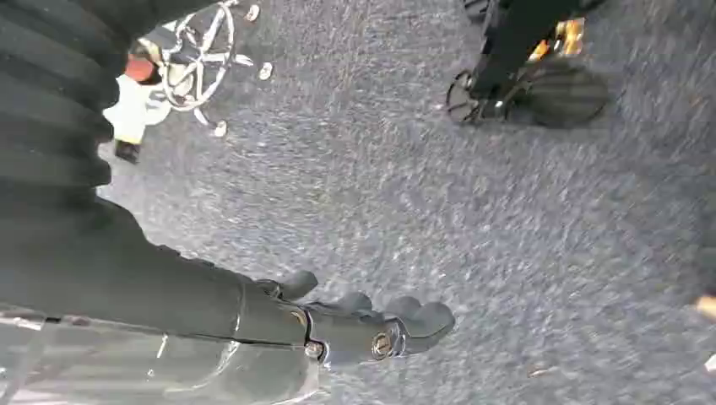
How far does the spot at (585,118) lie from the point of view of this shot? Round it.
57 cm.
